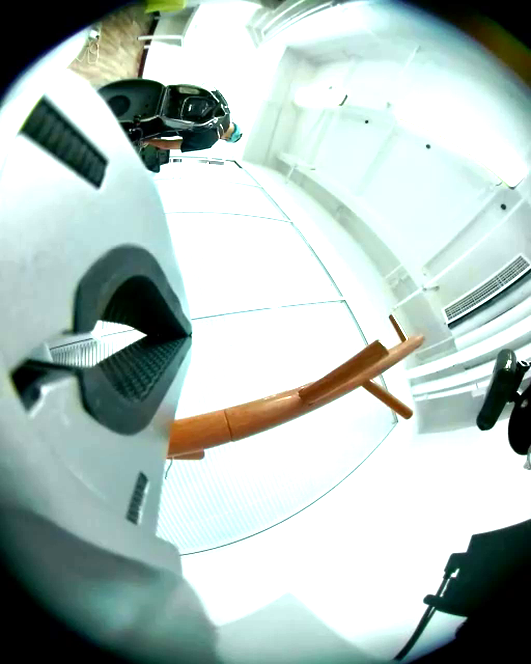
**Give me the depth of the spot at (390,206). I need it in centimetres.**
81.1 cm

